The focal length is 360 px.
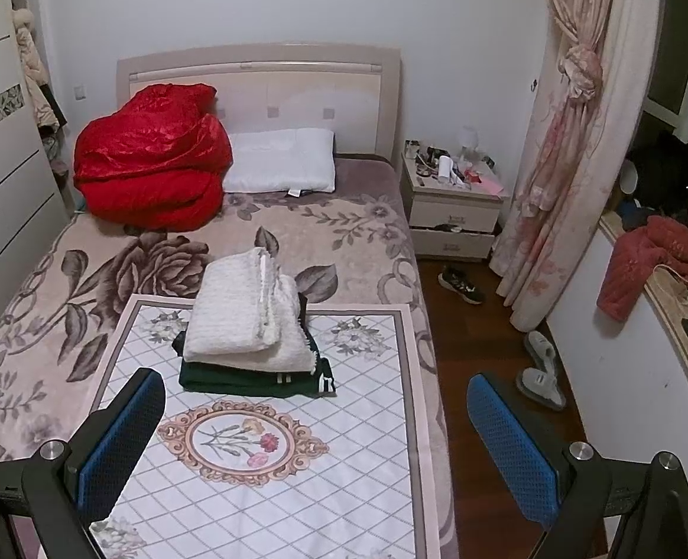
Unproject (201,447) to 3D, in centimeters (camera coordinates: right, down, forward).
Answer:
(-35.4, 43.5, 81.1)

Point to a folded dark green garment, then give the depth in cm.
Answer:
(253, 376), 95.8 cm

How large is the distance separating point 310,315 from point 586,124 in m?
1.23

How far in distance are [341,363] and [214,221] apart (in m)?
0.82

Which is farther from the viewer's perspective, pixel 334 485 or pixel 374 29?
pixel 374 29

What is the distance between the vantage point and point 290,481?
2.577 feet

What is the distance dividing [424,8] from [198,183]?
159.5 centimetres

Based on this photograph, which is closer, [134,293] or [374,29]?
[134,293]

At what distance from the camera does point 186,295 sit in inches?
45.99

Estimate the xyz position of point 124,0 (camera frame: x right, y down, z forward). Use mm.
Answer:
(-1277, -1663, 1379)

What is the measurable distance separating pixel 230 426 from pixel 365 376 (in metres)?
0.40

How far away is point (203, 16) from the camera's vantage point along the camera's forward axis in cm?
157.5

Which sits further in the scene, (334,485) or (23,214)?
(23,214)

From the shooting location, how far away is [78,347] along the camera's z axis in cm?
94.9

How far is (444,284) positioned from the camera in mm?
2047

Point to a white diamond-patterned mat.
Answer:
(271, 481)

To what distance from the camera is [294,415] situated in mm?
919

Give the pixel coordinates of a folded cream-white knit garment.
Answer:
[247,308]

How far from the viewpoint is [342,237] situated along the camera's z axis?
58.35 inches

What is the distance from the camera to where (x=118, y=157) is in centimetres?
119.4

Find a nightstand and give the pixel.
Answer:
[453,202]
